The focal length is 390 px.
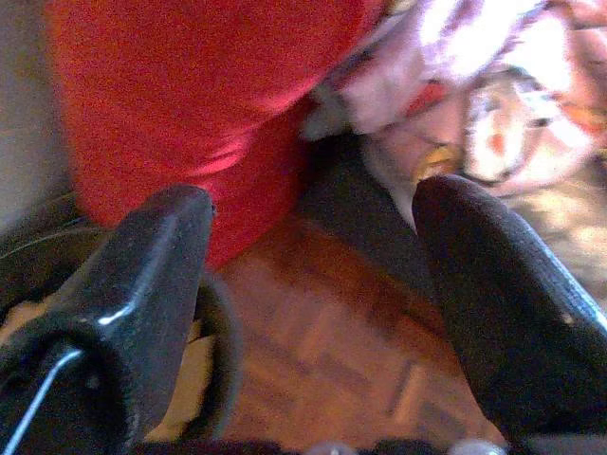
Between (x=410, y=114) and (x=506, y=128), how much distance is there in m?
0.102

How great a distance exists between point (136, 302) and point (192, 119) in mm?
193

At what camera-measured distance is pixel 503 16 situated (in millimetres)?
373

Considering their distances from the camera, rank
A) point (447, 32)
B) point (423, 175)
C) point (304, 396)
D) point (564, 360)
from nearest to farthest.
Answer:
point (564, 360) < point (447, 32) < point (423, 175) < point (304, 396)

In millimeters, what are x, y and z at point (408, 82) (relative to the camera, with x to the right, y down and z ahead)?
(96, -128, 352)

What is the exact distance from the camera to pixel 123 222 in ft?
0.232

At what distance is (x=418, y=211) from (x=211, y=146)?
0.621 feet

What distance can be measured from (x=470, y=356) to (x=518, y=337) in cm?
1.5

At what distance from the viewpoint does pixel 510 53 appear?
384 mm

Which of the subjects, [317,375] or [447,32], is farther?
[317,375]

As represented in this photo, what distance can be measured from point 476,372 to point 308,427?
2.095ft

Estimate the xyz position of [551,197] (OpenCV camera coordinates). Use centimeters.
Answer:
(26.9, -2.7, 41.4)

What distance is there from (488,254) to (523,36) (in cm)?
42.4

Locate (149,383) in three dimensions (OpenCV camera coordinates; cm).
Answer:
(-2.6, 2.7, 6.3)

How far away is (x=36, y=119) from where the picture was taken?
0.334 metres

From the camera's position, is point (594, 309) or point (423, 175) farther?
point (423, 175)

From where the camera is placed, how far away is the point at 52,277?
43.8 centimetres

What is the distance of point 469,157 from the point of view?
40.5 centimetres

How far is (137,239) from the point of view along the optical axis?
66 mm

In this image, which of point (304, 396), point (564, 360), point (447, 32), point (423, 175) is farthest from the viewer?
point (304, 396)

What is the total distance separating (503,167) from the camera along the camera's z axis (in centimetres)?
39.7

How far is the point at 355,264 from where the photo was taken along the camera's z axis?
77.2cm

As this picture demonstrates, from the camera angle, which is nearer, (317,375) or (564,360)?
(564,360)
